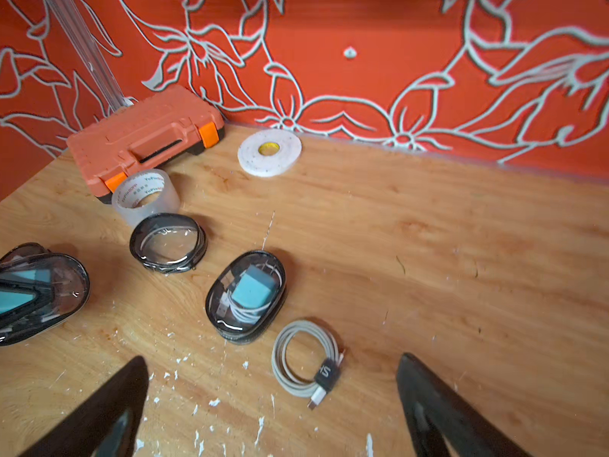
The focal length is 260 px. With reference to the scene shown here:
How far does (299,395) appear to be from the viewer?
0.264 meters

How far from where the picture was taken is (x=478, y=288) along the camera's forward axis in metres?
0.336

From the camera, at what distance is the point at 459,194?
42.7 cm

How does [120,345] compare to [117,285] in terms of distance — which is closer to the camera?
[120,345]

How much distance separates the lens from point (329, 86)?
1.587 feet

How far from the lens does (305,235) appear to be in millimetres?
385

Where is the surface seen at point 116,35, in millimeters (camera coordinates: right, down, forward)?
(-434, -414, 531)

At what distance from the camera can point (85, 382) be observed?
26.9cm

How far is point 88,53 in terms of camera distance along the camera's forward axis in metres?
0.564

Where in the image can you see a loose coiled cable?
(305, 358)

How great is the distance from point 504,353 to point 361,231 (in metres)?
0.193

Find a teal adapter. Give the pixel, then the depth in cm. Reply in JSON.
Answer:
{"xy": [34, 275], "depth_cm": 23.7}

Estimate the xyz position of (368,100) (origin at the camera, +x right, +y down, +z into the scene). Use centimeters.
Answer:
(11.4, -22.0, 48.2)

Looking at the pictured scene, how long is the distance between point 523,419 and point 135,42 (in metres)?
0.848

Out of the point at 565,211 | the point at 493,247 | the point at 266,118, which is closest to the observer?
the point at 493,247

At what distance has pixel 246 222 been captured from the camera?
15.82 inches

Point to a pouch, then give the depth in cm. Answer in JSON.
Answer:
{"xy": [72, 283], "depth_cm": 26.1}

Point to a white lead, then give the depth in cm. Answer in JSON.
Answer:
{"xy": [244, 315], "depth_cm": 28.5}

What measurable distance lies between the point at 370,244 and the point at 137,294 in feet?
1.090

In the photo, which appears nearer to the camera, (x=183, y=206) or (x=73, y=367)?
(x=73, y=367)
